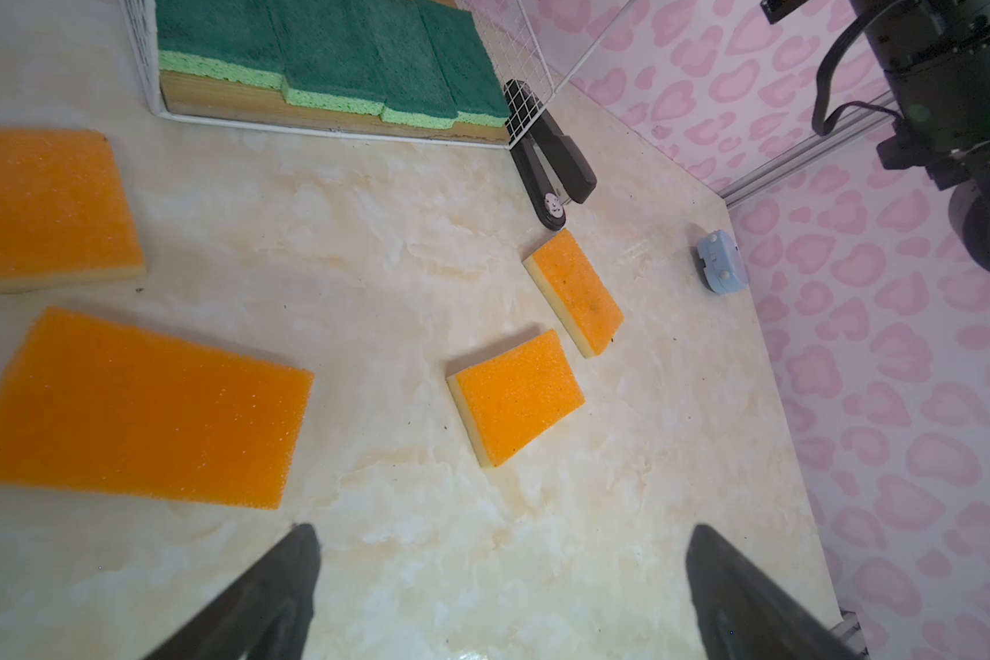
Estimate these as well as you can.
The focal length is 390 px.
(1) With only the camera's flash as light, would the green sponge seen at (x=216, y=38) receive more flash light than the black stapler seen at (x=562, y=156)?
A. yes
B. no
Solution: A
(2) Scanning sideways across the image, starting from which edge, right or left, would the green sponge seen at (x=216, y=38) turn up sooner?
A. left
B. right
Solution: A
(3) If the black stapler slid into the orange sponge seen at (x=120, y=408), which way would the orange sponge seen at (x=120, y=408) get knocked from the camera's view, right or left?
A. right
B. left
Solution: B
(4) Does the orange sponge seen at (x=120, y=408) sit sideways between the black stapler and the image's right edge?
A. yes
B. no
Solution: B
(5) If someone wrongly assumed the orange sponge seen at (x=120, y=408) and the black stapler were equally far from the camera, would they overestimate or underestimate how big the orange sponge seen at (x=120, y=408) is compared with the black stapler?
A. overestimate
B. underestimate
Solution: A
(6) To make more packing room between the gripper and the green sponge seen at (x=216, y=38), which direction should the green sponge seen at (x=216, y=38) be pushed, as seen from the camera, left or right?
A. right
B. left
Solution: B
